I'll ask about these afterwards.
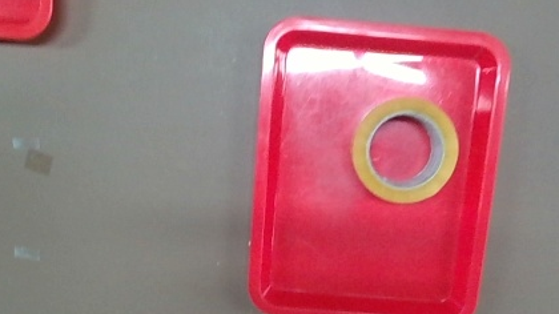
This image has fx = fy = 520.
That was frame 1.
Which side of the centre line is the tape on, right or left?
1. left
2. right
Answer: 2
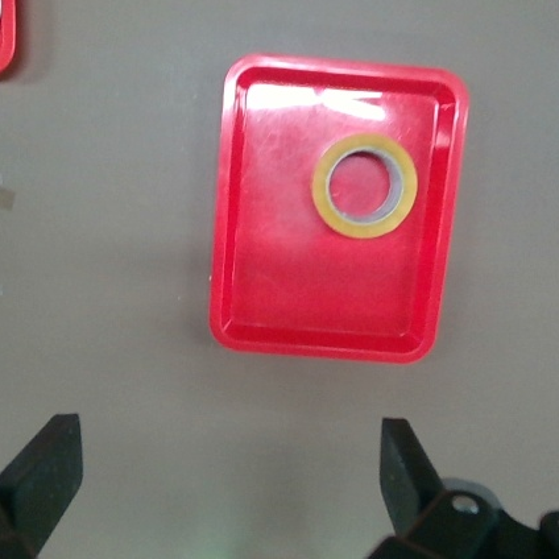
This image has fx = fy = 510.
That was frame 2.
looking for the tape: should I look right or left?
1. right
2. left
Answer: 1
